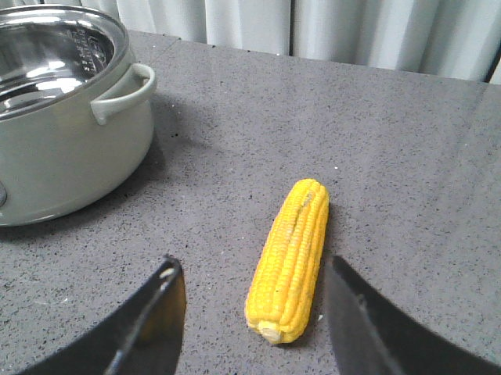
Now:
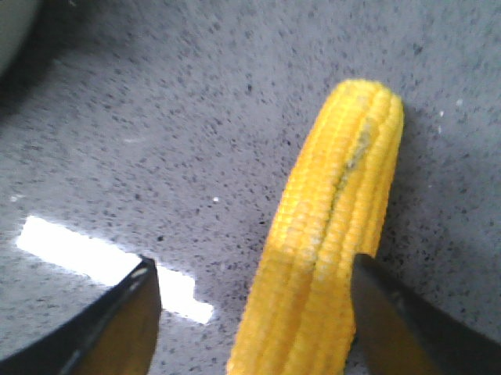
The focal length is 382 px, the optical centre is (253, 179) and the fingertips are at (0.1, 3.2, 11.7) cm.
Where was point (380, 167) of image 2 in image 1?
[318, 208]
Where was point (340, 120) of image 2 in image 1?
[297, 191]
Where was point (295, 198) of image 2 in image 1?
[278, 221]
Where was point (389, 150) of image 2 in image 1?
[322, 204]
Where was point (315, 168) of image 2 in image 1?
[287, 208]
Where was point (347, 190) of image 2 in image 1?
[303, 213]
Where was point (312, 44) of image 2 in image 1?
[282, 179]
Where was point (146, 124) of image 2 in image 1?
[194, 212]
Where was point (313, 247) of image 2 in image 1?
[288, 237]
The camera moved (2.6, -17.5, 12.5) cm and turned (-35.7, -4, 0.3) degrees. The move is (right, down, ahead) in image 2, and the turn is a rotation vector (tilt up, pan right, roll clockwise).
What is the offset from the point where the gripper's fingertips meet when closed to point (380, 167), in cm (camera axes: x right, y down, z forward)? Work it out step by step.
Same point in image 1: (318, 208)
Lens distortion: small
Without the rotation = (318, 208) rotated by (35.7, 4, -0.3) degrees = (360, -56)
Parallax in y = -56 - 167 = -223 px
Pixels from centre = -56 - 179 = -235 px
Depth = (focal length * move down - pixels from centre * move ahead) / parallax = (382 * (-17.5) - (-235) * 12.5) / (-223) = (-6685 - (-2937.5)) / (-223) = -3747.5 / (-223) = 16.8 cm
Right of the camera = (x - centre x) * depth / focal length = (380 - 253) * 16.8 / 382 = 5.6 cm
Down from the camera = (y - centre y) * depth / focal length = (167 - 179) * 16.8 / 382 = -0.5 cm
From the fingertips = (right, down, depth) - fingertips = (5.6, -0.5, 16.8) - (0.1, 3.2, 11.7) = (5.5, -3.7, 5.1) cm
Between the fingers? no
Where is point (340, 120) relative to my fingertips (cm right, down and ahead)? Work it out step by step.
Same point in image 1: (297, 191)
Lens distortion: small
Without the rotation = (297, 191) rotated by (35.7, 4, -0.3) degrees = (337, -80)
Parallax in y = -80 - 120 = -200 px
Pixels from centre = -80 - 179 = -259 px
Depth = (focal length * move down - pixels from centre * move ahead) / parallax = (382 * (-17.5) - (-259) * 12.5) / (-200) = (-6685 - (-3237.5)) / (-200) = -3447.5 / (-200) = 17.2 cm
Right of the camera = (x - centre x) * depth / focal length = (340 - 253) * 17.2 / 382 = 3.9 cm
Down from the camera = (y - centre y) * depth / focal length = (120 - 179) * 17.2 / 382 = -2.7 cm
From the fingertips = (right, down, depth) - fingertips = (3.9, -2.7, 17.2) - (0.1, 3.2, 11.7) = (3.8, -5.9, 5.5) cm
Between the fingers? no
